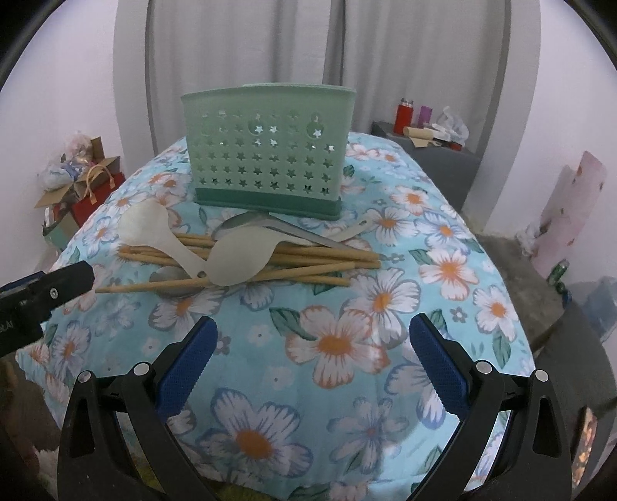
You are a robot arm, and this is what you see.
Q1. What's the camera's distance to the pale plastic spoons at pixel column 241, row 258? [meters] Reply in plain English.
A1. Looking through the camera, the pale plastic spoons at pixel column 241, row 258 is about 0.173 m away.

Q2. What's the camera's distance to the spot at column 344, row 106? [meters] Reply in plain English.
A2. Looking through the camera, the spot at column 344, row 106 is about 0.166 m away.

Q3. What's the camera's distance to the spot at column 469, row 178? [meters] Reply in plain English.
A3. Looking through the camera, the spot at column 469, row 178 is about 0.972 m away.

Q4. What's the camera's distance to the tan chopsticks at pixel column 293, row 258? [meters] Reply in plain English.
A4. Looking through the camera, the tan chopsticks at pixel column 293, row 258 is about 0.198 m away.

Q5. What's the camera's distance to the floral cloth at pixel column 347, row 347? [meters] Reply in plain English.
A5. Looking through the camera, the floral cloth at pixel column 347, row 347 is about 0.149 m away.

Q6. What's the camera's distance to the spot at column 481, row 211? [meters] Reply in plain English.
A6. Looking through the camera, the spot at column 481, row 211 is about 1.093 m away.

